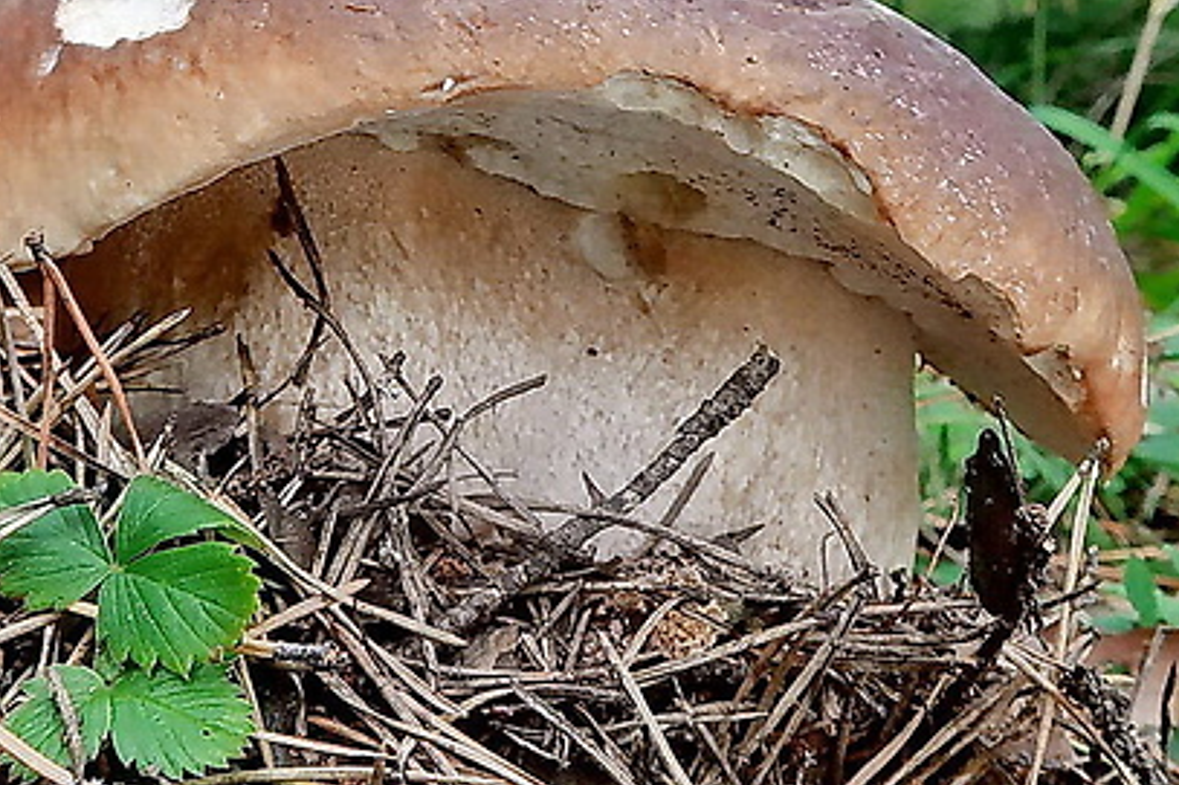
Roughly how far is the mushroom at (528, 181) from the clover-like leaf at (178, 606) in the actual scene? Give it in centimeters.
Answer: Around 8.8 centimeters
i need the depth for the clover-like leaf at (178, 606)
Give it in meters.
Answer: Around 0.257 meters
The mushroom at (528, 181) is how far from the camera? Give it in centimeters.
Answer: Around 31.9 centimeters
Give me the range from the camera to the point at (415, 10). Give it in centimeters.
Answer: Around 27.6 centimeters
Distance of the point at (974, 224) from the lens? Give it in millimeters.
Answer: Around 292 millimeters
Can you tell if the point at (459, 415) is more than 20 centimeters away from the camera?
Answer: Yes
